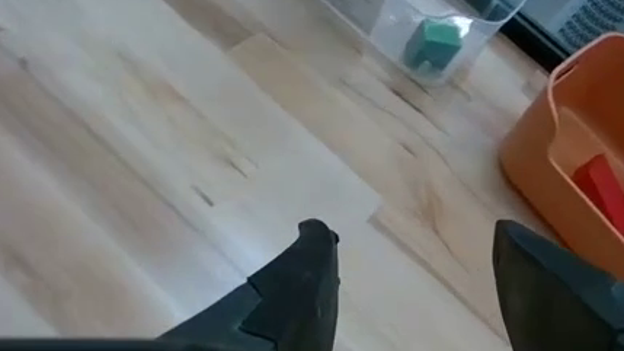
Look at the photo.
(1) Between the spot at pixel (579, 268) and the spot at pixel (425, 262), what's closest to the camera?
Solution: the spot at pixel (579, 268)
(2) Which of the spot at pixel (38, 206) and the spot at pixel (568, 136) is at the front, depth-wise?
Solution: the spot at pixel (38, 206)
(3) Would the spot at pixel (438, 217) be more than 0.2 m from the camera in this shot?
Solution: yes
(4) In this picture, how far from the camera is the spot at pixel (349, 243)? Use metres.
Solution: 0.290 m
